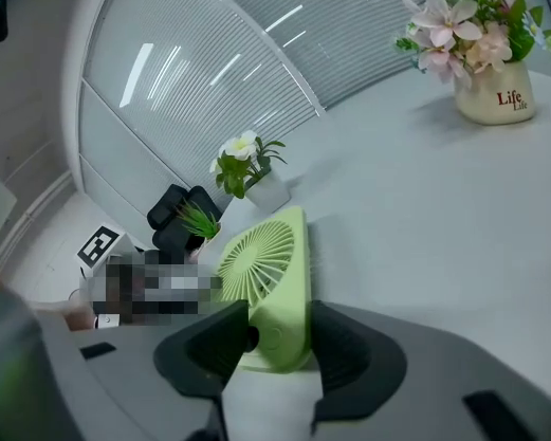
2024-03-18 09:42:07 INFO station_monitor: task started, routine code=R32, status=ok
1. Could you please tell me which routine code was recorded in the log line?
The recorded routine code is R32.
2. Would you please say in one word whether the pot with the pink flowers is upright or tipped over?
Upright
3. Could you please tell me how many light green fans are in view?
There is one light green fan in view.
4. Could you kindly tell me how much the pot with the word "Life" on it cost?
I'm sorry, but I can't tell from the photo how much the pot cost.
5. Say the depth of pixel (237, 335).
0.082 meters.
